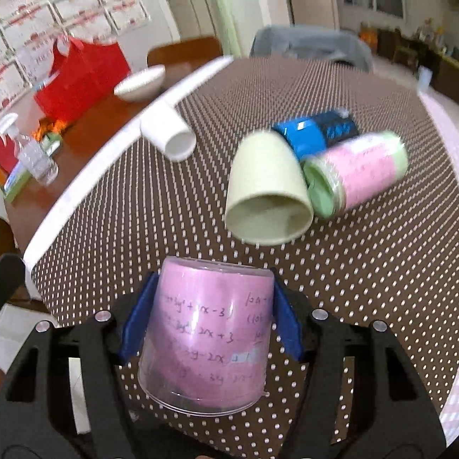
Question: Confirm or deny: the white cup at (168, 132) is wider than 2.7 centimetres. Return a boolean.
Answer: True

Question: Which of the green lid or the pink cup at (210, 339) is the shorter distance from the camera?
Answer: The pink cup

